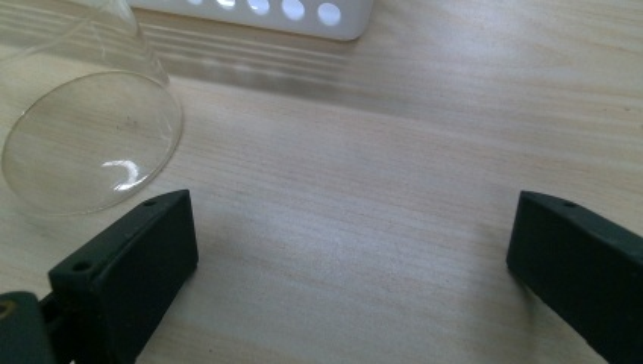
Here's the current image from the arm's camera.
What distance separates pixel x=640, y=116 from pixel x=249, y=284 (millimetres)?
It's about 152 millimetres.
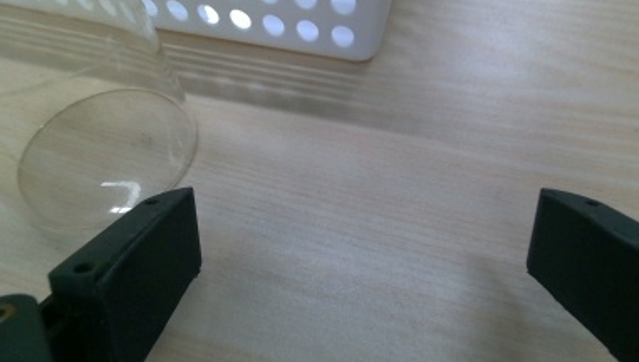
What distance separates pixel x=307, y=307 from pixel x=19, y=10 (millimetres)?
It's about 202 millimetres.
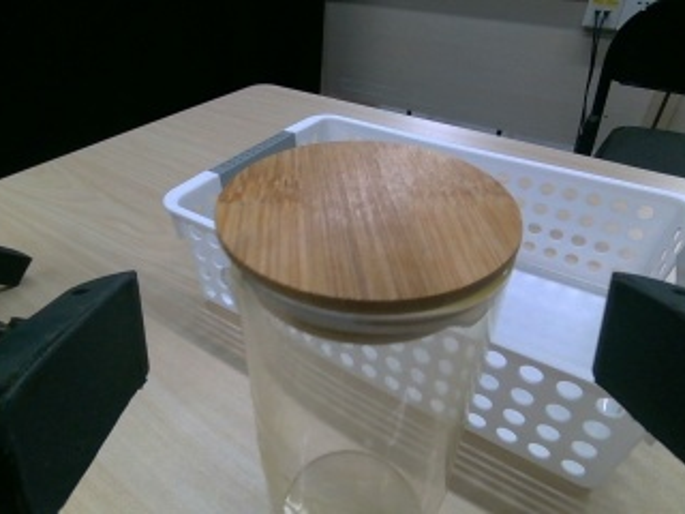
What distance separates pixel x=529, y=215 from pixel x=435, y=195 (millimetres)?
It's about 236 millimetres.
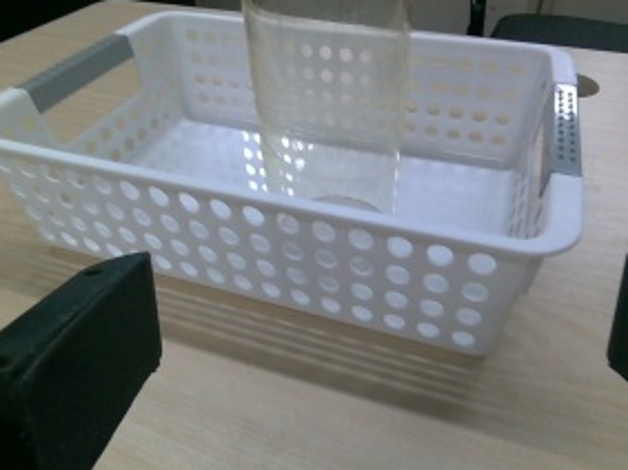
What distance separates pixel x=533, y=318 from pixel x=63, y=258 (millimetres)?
It's about 241 millimetres.
